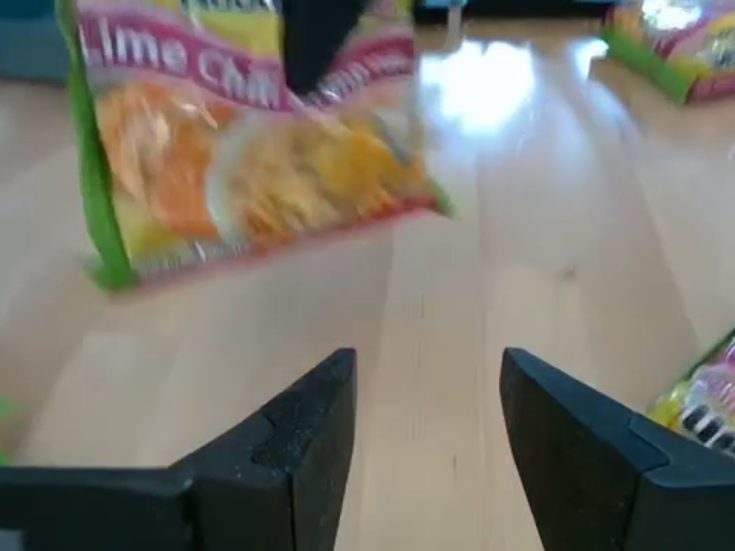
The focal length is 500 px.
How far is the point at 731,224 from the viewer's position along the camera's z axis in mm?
262

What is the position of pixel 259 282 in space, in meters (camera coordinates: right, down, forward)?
(-0.055, 0.004, 0.253)

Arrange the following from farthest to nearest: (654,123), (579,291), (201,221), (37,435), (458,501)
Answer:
(654,123)
(579,291)
(37,435)
(458,501)
(201,221)

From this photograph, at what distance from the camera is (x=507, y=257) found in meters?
0.255

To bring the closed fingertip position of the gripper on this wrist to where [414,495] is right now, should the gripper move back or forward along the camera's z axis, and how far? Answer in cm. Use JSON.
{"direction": "forward", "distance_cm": 7.1}

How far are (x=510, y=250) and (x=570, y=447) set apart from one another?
19.5 centimetres

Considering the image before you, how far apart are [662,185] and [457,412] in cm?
19.5

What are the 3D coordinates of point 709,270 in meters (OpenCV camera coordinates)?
(0.171, -0.003, 0.241)

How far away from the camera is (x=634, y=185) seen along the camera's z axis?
0.287 m

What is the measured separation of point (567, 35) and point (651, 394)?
0.341 meters

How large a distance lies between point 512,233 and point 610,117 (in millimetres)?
142

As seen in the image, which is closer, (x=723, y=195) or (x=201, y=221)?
(x=201, y=221)

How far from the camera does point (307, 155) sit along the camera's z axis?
162 millimetres

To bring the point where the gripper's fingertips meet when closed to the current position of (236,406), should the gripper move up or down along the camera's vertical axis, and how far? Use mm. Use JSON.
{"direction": "down", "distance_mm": 35}

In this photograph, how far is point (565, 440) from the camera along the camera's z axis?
7.4 cm

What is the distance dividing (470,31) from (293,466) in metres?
0.454

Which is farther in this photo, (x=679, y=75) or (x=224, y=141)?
(x=679, y=75)

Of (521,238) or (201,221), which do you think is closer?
(201,221)

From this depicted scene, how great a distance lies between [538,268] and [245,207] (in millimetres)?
156

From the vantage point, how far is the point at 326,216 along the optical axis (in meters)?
0.166

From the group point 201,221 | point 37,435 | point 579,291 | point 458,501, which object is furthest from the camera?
point 579,291

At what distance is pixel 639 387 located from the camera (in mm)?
202

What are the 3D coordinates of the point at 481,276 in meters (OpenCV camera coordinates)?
(0.057, 0.000, 0.248)

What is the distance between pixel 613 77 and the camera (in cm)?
37.2

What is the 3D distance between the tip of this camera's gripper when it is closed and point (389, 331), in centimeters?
12.0

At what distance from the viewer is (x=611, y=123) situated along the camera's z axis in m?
0.332

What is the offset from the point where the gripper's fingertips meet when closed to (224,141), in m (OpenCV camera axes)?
(-0.058, -0.062, 0.047)
